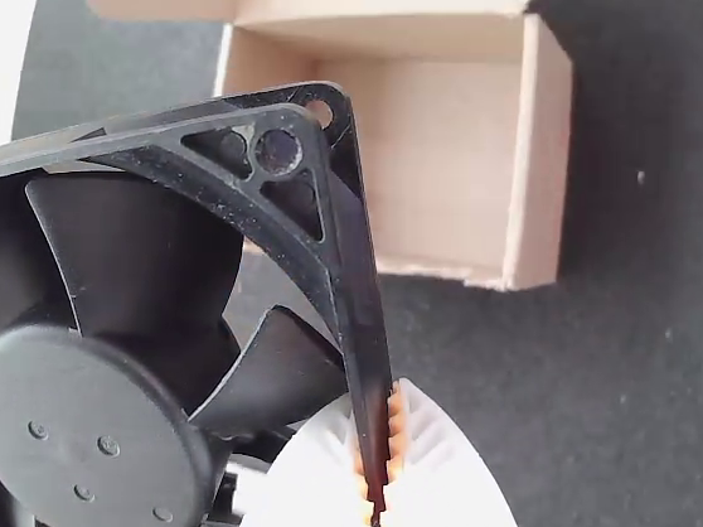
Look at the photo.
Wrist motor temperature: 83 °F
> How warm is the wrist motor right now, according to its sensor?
The wrist motor is at 83 °F.
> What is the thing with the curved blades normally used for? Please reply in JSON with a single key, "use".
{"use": "moving air to keep things cool"}
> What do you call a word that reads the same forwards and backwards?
A palindrome
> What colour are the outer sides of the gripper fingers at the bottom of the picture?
The outer sides of the gripper fingers are white.
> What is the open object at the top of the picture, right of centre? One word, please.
Box
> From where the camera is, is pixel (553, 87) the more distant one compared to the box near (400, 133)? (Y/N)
N.
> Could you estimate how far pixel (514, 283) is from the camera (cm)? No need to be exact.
29cm.
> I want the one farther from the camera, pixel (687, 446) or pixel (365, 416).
Pixel (687, 446).
